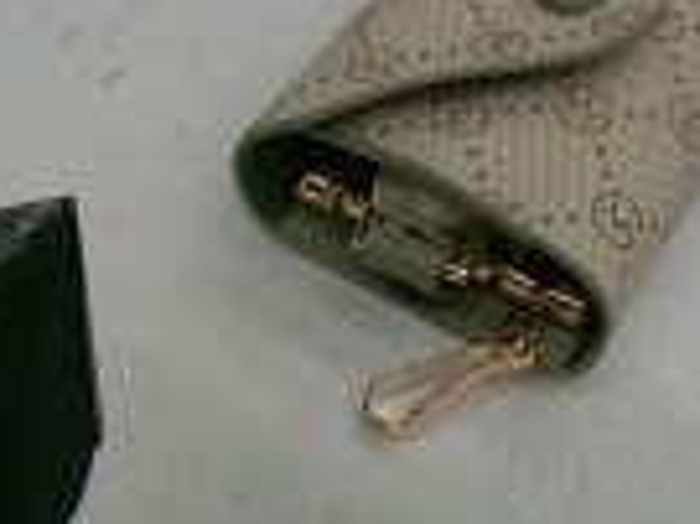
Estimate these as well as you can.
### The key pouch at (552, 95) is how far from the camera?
167 millimeters.

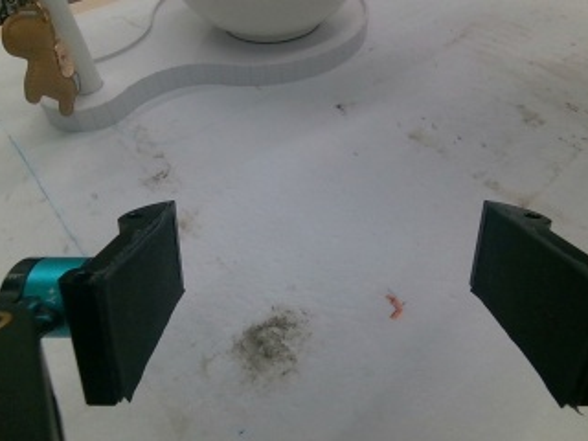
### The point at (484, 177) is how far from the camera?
214 millimeters.

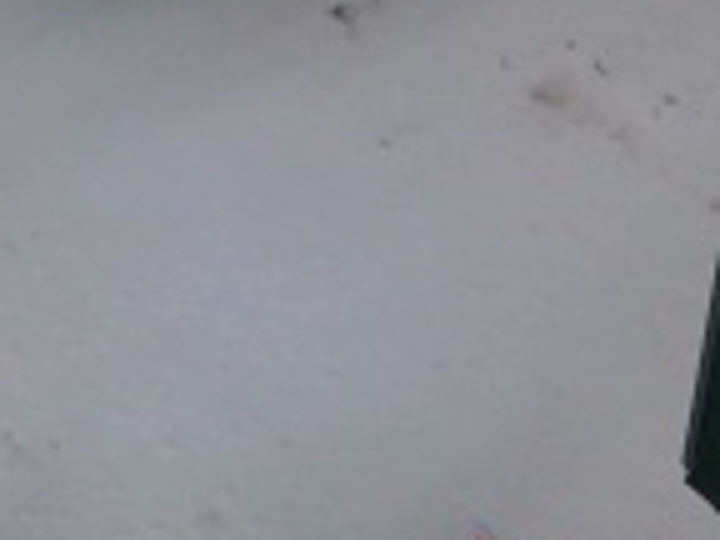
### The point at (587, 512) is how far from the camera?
176 millimeters.

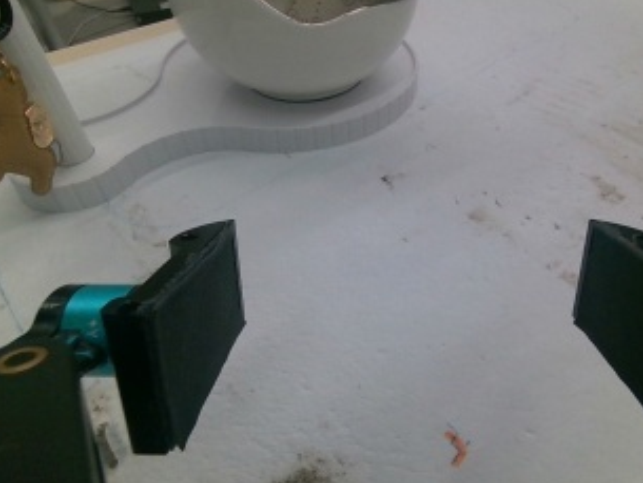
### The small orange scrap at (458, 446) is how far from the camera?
145 millimeters.

